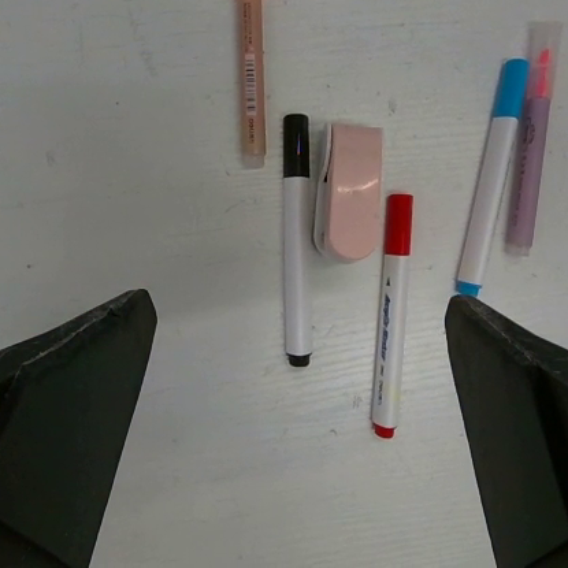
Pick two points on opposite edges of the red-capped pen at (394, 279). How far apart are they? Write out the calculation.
Actual size ≈ 12.3 cm
Edge pixels: (383, 437), (400, 194)
Size in pixels = √((400 − 383)² + (437 − 194)²) = 244 px
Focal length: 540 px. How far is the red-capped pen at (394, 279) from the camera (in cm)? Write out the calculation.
Distance from the camera = focal length × actual size ÷ size in pixels = 540 × 12.3 ÷ 244 = 27.2 cm
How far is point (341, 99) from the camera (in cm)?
26.8
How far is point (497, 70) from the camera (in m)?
0.277
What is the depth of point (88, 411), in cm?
11.0
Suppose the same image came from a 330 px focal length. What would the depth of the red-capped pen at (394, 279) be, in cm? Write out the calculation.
Distance from the camera = focal length × actual size ÷ size in pixels = 330 × 12.3 ÷ 244 = 16.6 cm
